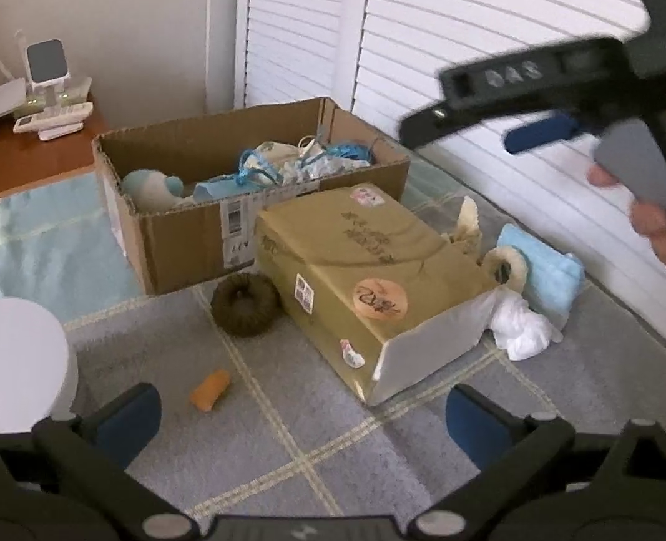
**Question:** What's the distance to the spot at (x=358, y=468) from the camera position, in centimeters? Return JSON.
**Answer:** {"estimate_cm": 22.9}

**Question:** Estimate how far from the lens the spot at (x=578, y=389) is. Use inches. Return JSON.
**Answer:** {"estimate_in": 11.1}

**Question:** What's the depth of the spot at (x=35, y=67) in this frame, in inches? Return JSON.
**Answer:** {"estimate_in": 22.4}

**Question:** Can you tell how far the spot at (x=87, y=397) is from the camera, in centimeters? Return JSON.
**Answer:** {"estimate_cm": 23.6}

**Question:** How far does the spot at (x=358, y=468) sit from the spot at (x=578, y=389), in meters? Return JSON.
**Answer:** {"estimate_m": 0.166}

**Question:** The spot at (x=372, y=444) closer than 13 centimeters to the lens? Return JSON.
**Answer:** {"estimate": false}

